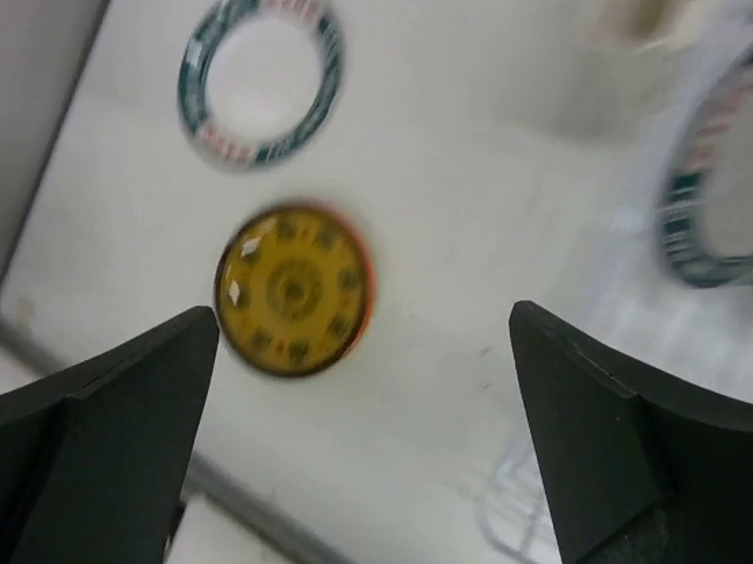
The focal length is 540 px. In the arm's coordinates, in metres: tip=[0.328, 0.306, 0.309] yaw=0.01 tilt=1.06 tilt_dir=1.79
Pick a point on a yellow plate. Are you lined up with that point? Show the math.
Yellow plate: pixel (292, 291)
Spot straight below the gripper: (500, 320)
Error right in the picture ≈ -0.168 m
Error up in the picture ≈ 0.026 m
Picture right, in the arm's axes = (cos(yaw), sin(yaw)) = (cos(0.01), sin(0.01)) = (1.000, 0.010)
Picture up, in the arm's axes = (-sin(yaw), cos(yaw)) = (-0.010, 1.000)
Move = error right × picture right + error up × picture up = -0.168 × (1.000, 0.010) + 0.026 × (-0.010, 1.000) = (-0.168, 0.024) m
Goal = tip + move = (0.328, 0.306) + (-0.168, 0.024) = (0.160, 0.330) m
Length of the move = √((-0.168)² + 0.024²) = 0.170 m
Lined up (within 0.02 m)? 0.170 ≥ 0.02, so no
